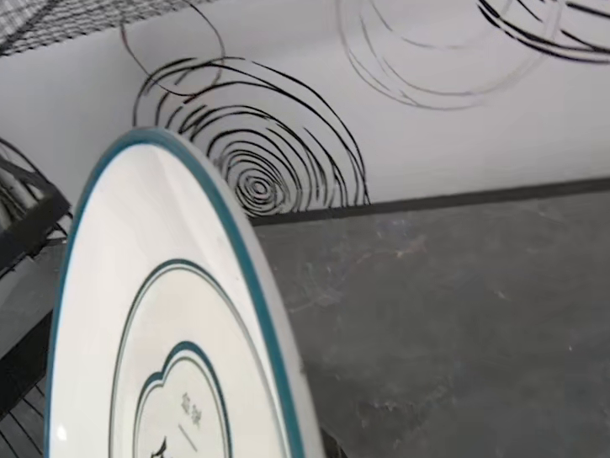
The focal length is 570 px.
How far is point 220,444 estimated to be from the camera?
0.15m

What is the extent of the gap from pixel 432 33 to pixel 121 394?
1.448 feet

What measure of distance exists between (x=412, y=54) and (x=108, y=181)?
437 millimetres

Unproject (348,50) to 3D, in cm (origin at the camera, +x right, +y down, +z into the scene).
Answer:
(4.5, -16.5, 57.4)

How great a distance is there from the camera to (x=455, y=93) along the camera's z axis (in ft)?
1.85

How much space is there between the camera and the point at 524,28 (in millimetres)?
502

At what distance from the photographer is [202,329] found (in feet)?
0.53

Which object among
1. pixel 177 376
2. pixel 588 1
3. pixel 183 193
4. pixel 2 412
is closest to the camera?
pixel 183 193

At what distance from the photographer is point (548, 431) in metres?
0.39

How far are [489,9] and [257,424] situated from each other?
18.23 inches

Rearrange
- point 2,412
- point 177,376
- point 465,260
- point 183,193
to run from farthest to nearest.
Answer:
1. point 2,412
2. point 465,260
3. point 177,376
4. point 183,193

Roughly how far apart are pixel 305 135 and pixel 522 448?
0.40 m

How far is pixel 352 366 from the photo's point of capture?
1.657 ft

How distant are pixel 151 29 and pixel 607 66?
461 mm

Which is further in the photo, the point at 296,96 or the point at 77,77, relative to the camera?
the point at 77,77

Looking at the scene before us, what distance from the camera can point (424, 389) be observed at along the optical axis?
459 mm

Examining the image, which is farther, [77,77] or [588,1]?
[77,77]

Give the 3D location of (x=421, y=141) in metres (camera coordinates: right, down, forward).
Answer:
(0.127, -0.086, 0.612)

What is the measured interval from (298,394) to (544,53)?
51.1cm

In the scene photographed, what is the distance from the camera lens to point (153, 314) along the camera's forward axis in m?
0.18

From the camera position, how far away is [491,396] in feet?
1.41

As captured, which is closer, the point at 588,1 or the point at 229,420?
the point at 229,420

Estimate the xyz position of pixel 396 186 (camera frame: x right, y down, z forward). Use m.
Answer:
(0.108, -0.045, 0.660)
